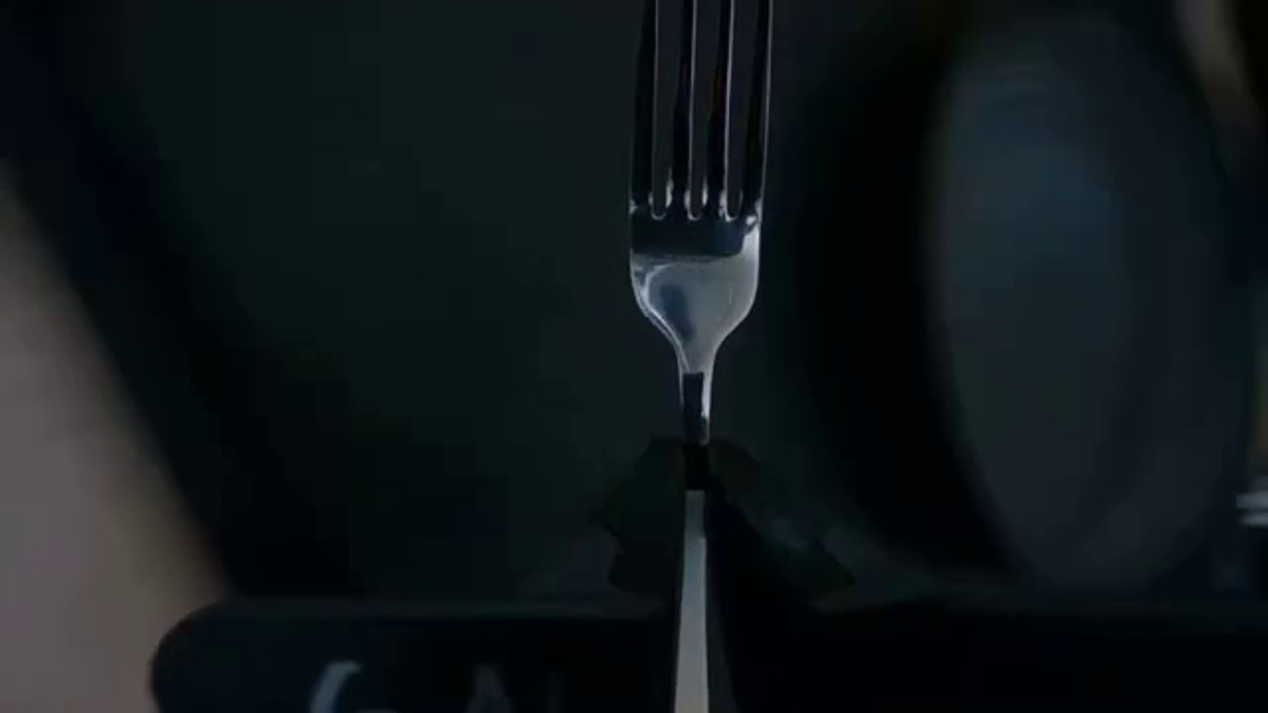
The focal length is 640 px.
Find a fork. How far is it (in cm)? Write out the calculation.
Position in the image: (694, 216)
Endpoints: (630, 220), (760, 228)
Span in the image = sqrt((760 - 630)^2 + (228 - 220)^2) = 130 px
Physical span ≈ 2.3 cm
Depth = focal length * physical span / span in the image = 640 * 2.3 / 130 = 11.3 cm
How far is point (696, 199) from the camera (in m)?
0.110
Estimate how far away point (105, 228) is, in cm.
12.4
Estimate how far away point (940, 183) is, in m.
0.251
